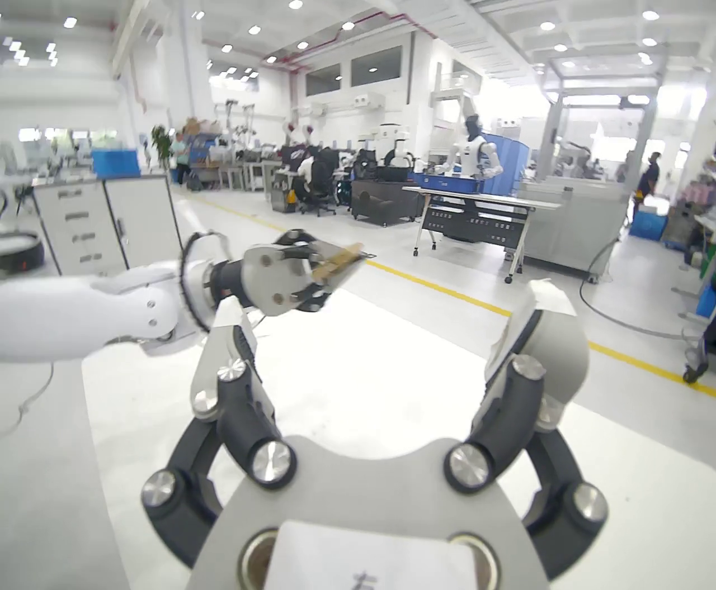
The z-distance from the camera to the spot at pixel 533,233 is 109.0 inches.
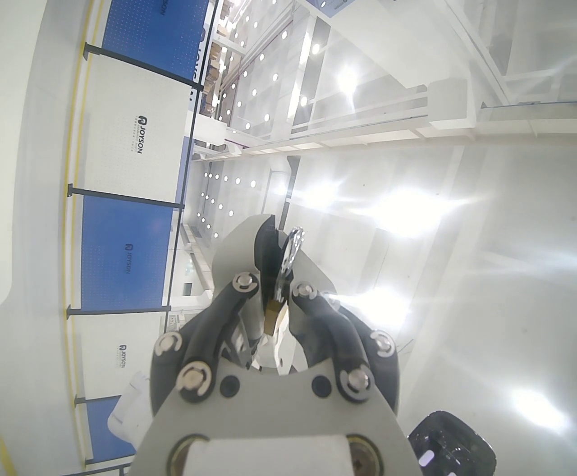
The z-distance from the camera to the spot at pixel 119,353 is 111.4 inches.
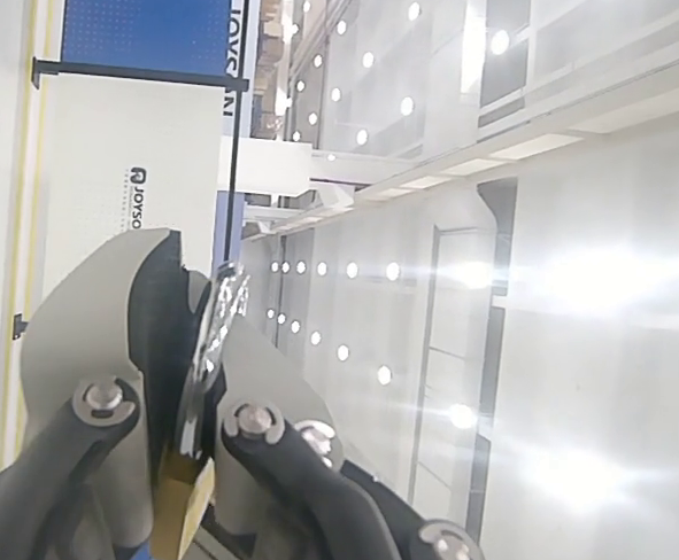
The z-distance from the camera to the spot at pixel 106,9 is 104.2 inches.
